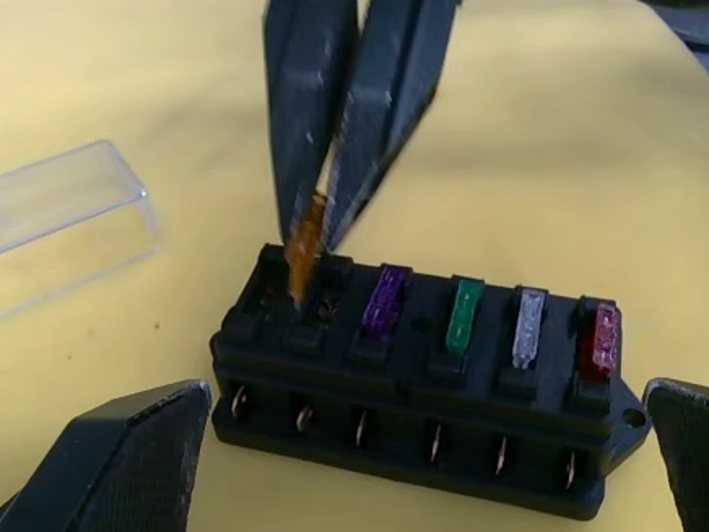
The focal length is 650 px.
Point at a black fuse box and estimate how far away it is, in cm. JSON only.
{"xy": [394, 407], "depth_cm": 14.9}
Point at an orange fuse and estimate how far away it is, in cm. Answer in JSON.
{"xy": [304, 244], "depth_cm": 12.6}
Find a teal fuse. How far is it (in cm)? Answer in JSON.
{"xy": [470, 290], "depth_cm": 15.6}
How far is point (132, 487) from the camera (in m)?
0.073
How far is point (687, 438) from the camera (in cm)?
9.1
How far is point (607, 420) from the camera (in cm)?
13.9
